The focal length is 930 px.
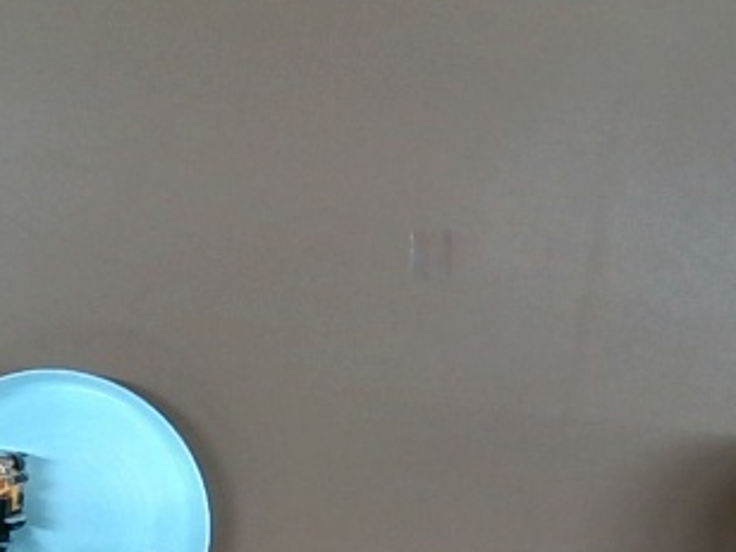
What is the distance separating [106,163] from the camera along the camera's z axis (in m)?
0.547

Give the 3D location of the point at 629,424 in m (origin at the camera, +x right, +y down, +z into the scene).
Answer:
(0.155, 0.089, 0.556)

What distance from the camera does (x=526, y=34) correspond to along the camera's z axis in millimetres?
560

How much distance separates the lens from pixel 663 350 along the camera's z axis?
55.8cm

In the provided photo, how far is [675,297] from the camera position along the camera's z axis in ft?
1.836

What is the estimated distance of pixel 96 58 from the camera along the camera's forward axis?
54.9 centimetres

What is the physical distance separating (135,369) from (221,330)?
0.186ft

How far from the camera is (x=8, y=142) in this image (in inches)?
21.46

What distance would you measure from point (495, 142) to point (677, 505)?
24.2 cm

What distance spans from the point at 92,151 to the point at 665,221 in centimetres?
33.8

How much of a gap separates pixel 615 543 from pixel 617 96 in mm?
263

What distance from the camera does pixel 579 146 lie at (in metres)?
0.560

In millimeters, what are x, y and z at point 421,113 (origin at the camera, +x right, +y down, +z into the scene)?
(30, -92, 556)

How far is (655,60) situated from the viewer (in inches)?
22.18

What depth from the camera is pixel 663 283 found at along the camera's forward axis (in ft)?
1.836

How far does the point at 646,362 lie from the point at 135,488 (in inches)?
12.39

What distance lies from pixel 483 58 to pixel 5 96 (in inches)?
10.98

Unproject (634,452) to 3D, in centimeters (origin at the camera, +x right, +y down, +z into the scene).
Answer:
(15.9, 10.7, 55.6)
